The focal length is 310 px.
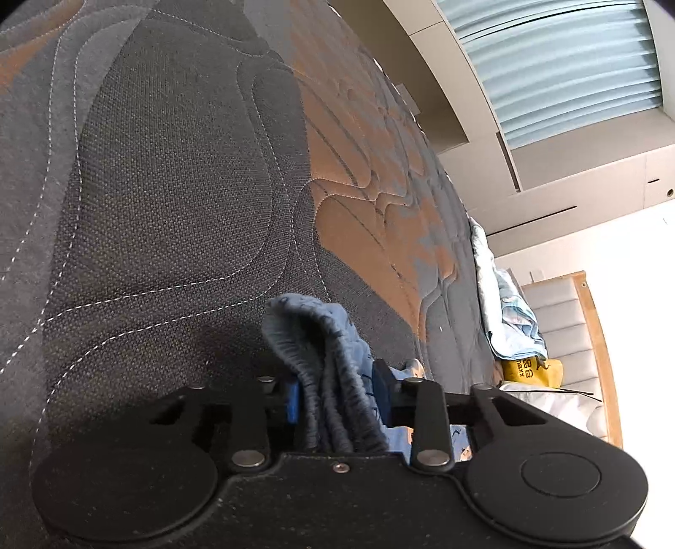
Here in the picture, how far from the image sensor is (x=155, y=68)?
0.471ft

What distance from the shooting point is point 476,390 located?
91 millimetres

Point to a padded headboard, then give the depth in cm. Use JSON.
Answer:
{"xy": [565, 321], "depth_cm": 143.8}

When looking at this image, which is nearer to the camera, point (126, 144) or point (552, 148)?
point (126, 144)

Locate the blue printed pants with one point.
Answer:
(321,338)

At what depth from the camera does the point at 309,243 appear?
253 mm

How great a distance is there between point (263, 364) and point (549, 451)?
0.156 metres

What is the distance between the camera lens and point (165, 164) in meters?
0.147

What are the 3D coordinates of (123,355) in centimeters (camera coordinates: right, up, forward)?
(-9.3, -2.7, 10.7)

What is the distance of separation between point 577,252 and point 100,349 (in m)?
2.464

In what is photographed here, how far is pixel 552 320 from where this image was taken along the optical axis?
149.1cm

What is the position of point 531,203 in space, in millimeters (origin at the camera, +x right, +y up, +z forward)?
(1240, 578, 1739)

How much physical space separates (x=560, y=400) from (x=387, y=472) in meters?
1.019

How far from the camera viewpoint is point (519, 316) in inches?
44.84

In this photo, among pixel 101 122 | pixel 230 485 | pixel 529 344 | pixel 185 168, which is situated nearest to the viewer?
pixel 230 485

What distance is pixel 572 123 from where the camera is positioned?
61.08 inches

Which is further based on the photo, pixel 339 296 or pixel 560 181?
pixel 560 181

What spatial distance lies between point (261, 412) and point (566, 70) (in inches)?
93.58

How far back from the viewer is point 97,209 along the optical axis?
108 mm
